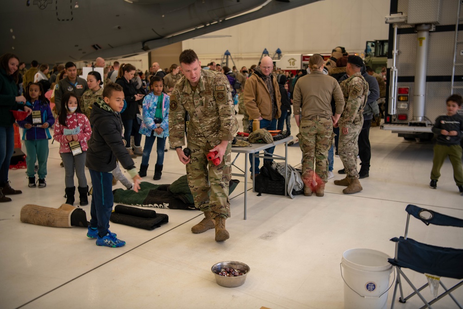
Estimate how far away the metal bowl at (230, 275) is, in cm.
327.3
